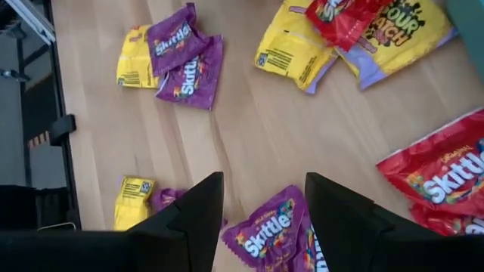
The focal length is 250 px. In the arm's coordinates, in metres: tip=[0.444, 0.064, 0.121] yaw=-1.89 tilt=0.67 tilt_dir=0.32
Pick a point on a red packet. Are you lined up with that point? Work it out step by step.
Red packet: at (342, 18)
Spot straight below the gripper: (312, 179)
Offset right in the picture: about 0.034 m
Offset up in the picture: about 0.125 m
Picture right, in the arm's axes = (cos(yaw), sin(yaw)) = (cos(-1.89), sin(-1.89)) = (-0.314, -0.949)
Picture up, in the arm's axes = (-sin(yaw), cos(yaw)) = (0.949, -0.314)
Move = offset right * picture right + offset up * picture up = 0.034 * (-0.314, -0.949) + 0.125 * (0.949, -0.314) = (0.108, -0.072) m
Target = tip + move = (0.444, 0.064) + (0.108, -0.072) = (0.552, -0.008) m
Distance to move = sqrt(0.108^2 + (-0.072)^2) = 0.130 m
Lined up (within 0.02 m)? 0.130 >= 0.02, so no
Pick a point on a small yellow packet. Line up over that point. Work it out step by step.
Small yellow packet: at (295, 55)
Spot straight below the gripper: (312, 179)
Offset right in the picture: about -0.008 m
Offset up in the picture: about 0.112 m
Picture right, in the arm's axes = (cos(yaw), sin(yaw)) = (cos(-1.89), sin(-1.89)) = (-0.314, -0.949)
Picture up, in the arm's axes = (-sin(yaw), cos(yaw)) = (0.949, -0.314)
Move = offset right * picture right + offset up * picture up = -0.008 * (-0.314, -0.949) + 0.112 * (0.949, -0.314) = (0.109, -0.028) m
Target = tip + move = (0.444, 0.064) + (0.109, -0.028) = (0.553, 0.036) m
Distance to move = sqrt(0.109^2 + (-0.028)^2) = 0.113 m
Lined up already (within 0.02 m)? 0.113 >= 0.02, so no
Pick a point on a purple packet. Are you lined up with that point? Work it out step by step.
Purple packet: at (177, 41)
Spot straight below the gripper: (312, 179)
Offset right in the picture: about -0.139 m
Offset up in the picture: about 0.152 m
Picture right, in the arm's axes = (cos(yaw), sin(yaw)) = (cos(-1.89), sin(-1.89)) = (-0.314, -0.949)
Picture up, in the arm's axes = (-sin(yaw), cos(yaw)) = (0.949, -0.314)
Move = offset right * picture right + offset up * picture up = -0.139 * (-0.314, -0.949) + 0.152 * (0.949, -0.314) = (0.188, 0.084) m
Target = tip + move = (0.444, 0.064) + (0.188, 0.084) = (0.632, 0.148) m
Distance to move = sqrt(0.188^2 + 0.084^2) = 0.206 m
Lined up (within 0.02 m)? 0.206 >= 0.02, so no
